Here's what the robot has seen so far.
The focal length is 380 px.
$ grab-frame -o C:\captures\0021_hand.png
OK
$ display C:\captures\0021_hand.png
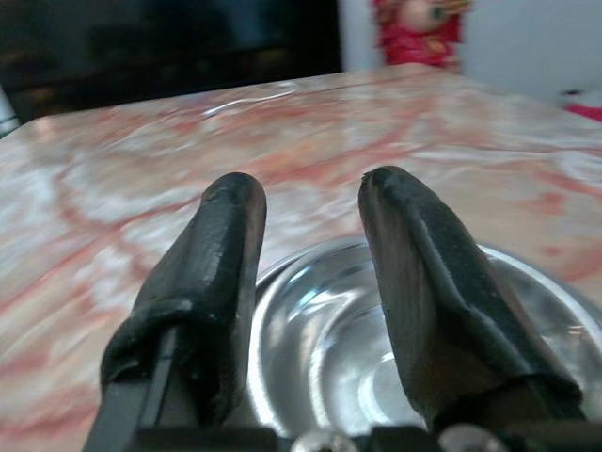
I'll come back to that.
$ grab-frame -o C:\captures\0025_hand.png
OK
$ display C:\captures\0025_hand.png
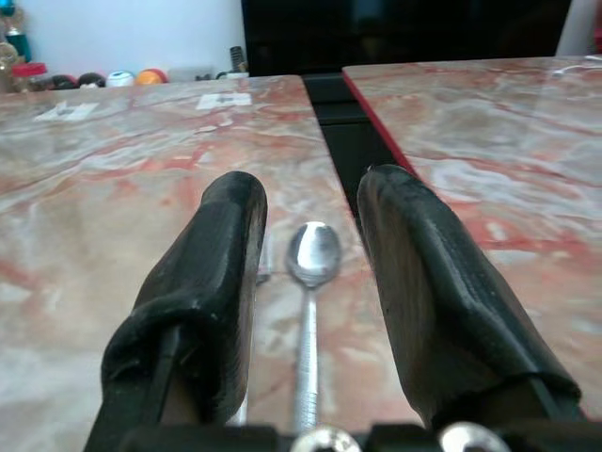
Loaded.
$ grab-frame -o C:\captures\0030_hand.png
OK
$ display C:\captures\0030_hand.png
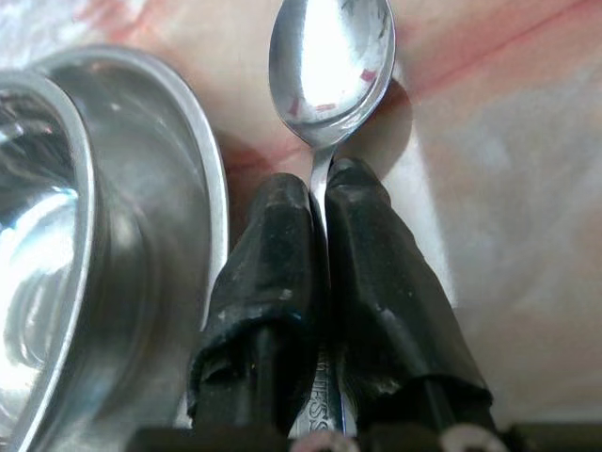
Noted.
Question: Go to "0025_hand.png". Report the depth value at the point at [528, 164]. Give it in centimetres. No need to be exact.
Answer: The depth is 39 cm.

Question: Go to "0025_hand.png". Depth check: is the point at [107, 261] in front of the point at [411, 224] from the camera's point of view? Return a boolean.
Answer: false

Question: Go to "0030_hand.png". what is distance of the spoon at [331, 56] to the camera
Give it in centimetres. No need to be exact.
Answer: Roughly 11 cm.

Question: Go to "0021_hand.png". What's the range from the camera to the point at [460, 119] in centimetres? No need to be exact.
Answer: Looks like 52 cm.

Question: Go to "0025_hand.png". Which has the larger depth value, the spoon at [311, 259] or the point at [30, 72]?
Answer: The point at [30, 72], by depth.

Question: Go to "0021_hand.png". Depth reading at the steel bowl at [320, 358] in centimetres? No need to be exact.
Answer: 18 cm, roughly.

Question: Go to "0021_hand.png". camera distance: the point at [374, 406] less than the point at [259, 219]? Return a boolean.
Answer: false

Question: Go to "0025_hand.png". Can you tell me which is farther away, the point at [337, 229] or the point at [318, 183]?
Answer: The point at [318, 183] is the farther one.

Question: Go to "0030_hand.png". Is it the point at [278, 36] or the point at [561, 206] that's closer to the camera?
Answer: That would be the point at [561, 206].

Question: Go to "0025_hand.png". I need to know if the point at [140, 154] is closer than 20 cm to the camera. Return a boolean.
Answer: false

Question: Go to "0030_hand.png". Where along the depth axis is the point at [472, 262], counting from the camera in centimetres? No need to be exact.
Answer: Close to 9 cm.

